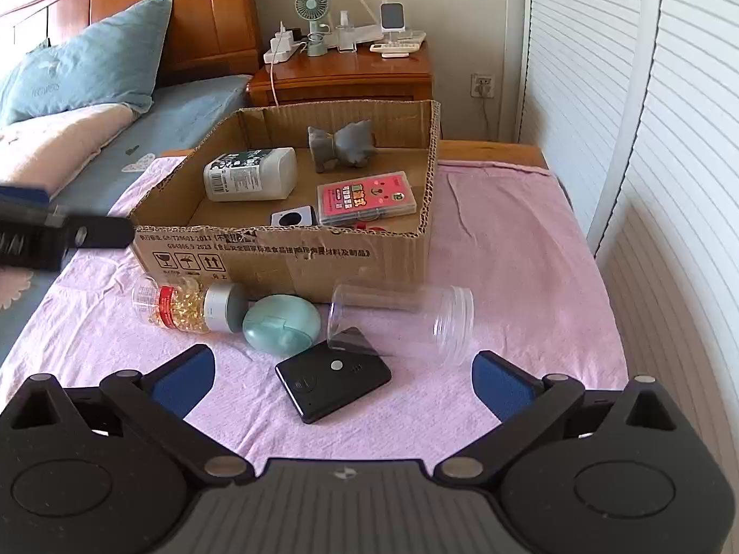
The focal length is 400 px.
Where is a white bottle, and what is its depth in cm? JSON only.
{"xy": [257, 174], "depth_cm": 36.8}
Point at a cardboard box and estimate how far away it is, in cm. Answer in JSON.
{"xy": [186, 235], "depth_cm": 28.5}
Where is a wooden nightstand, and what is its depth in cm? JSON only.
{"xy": [335, 74], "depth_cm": 91.6}
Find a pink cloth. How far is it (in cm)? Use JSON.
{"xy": [506, 232], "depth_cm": 35.5}
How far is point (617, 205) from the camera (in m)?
0.55
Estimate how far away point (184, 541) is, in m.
0.04
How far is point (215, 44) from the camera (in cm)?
104.3
